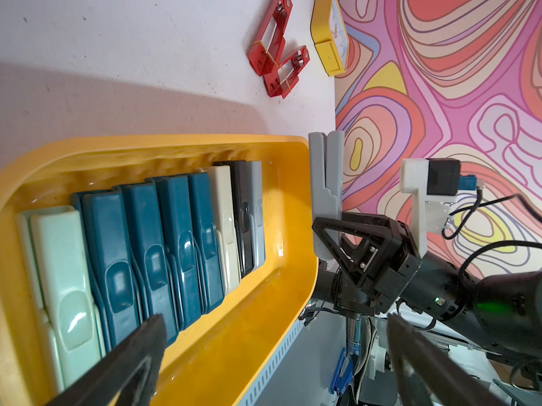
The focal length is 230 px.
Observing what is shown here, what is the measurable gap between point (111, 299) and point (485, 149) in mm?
761

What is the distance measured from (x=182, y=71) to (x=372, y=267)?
10.88 inches

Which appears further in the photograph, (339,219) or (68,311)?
(339,219)

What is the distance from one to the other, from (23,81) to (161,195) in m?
0.105

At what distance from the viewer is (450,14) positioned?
52.5 centimetres

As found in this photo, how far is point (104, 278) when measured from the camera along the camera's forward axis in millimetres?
159

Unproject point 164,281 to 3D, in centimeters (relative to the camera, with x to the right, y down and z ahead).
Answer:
(-9.2, 6.3, 19.6)

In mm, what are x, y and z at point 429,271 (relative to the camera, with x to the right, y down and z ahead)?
(160, 65, 230)

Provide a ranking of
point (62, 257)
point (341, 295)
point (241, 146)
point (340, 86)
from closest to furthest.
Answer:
1. point (62, 257)
2. point (241, 146)
3. point (341, 295)
4. point (340, 86)

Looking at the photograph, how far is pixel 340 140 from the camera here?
252 millimetres

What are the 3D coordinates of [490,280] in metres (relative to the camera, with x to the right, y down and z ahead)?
(0.205, 0.068, 0.211)

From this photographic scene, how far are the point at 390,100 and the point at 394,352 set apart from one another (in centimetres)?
68.8

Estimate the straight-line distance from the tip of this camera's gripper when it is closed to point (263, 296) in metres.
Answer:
0.277

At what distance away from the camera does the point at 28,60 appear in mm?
146

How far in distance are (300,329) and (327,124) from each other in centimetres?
47.3

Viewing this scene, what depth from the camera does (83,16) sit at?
16.7 centimetres

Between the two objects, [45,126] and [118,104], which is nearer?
[45,126]

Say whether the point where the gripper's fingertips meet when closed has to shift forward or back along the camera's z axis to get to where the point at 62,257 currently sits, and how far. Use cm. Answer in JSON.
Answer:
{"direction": "forward", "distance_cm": 4.1}

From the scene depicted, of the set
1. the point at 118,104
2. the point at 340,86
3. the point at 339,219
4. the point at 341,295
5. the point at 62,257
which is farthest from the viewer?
the point at 340,86

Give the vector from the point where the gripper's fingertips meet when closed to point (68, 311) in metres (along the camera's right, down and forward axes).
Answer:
(-0.126, 0.014, 0.046)

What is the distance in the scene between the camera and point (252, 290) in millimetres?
357

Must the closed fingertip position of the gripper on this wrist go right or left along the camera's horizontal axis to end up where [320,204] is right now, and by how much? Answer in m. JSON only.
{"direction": "right", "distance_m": 0.059}

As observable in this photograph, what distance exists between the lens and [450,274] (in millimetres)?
230

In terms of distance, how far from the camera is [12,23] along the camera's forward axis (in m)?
0.139

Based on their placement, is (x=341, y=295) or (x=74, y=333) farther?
(x=341, y=295)

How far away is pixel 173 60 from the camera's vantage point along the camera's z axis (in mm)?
228

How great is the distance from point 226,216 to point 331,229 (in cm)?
12.1
